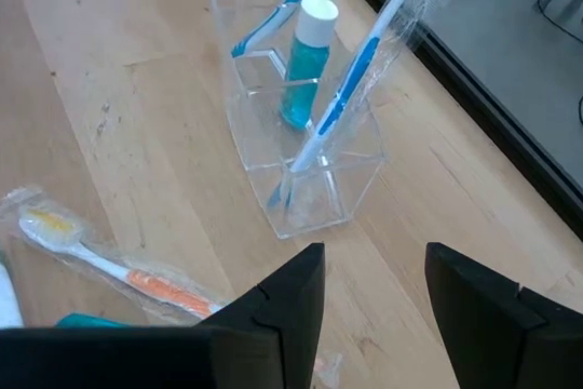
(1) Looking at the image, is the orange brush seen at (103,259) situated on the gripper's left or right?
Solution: Left
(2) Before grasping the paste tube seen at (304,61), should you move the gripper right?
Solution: No
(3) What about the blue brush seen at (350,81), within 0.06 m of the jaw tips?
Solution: No
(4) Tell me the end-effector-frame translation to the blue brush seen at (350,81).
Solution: Left: 0.005 m / up: 0.047 m / forward: 0.108 m
